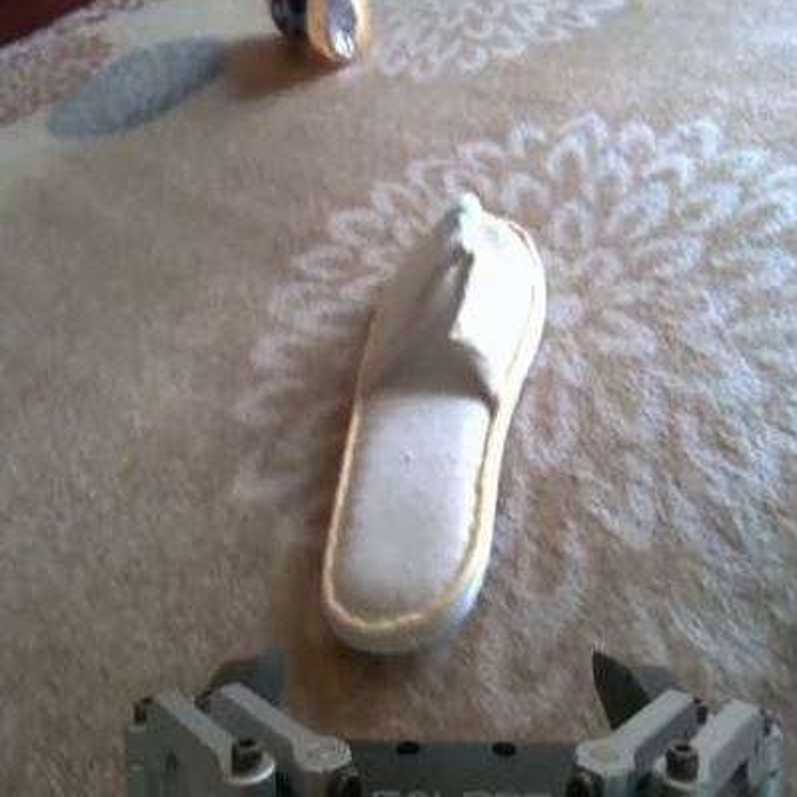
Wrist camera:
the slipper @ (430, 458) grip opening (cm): 9.0
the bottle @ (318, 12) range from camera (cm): 72.7
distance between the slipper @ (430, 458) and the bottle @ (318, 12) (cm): 55.2
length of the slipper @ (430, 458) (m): 0.240
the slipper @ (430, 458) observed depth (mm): 335
